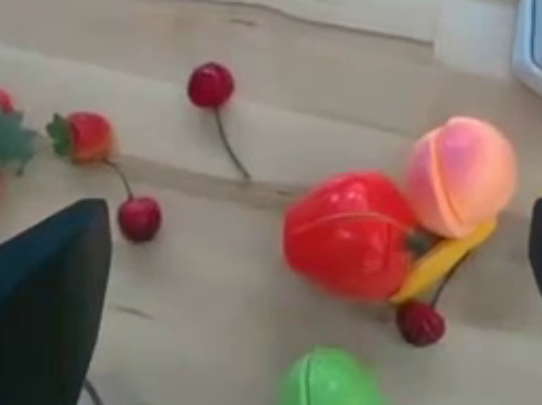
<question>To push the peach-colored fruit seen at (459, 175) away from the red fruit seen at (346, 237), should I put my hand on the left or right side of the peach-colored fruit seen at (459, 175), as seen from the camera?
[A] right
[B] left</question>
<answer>[B]</answer>
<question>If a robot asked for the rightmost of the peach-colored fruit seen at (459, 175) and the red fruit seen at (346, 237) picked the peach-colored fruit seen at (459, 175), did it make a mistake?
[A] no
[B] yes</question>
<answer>[A]</answer>
